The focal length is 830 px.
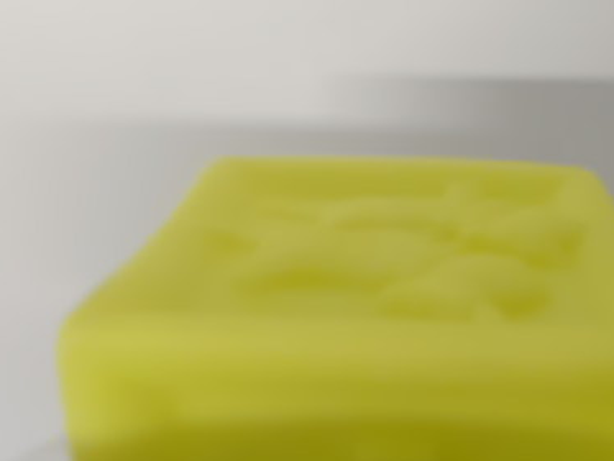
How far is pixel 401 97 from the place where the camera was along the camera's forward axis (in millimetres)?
169

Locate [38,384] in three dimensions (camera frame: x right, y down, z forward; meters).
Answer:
(-0.060, 0.035, 0.202)

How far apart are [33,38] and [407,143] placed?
0.079 m

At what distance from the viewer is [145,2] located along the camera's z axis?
6.65 inches

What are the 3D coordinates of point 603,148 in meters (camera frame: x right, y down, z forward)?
(0.061, -0.017, 0.166)

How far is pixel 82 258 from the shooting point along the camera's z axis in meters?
0.190

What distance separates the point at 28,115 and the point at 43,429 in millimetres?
74

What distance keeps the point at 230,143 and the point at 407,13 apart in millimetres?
46

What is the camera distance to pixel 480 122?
0.551 ft

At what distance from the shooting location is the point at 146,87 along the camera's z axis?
0.574ft

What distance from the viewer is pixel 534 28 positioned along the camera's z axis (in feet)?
0.524

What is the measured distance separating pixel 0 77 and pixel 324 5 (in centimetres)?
6.9

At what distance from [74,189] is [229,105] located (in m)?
0.039

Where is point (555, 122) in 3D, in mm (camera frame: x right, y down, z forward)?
(51, -22, 166)

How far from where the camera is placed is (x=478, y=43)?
6.40 inches

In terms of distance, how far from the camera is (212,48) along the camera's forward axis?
17.0cm

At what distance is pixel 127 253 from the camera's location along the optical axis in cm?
18.8
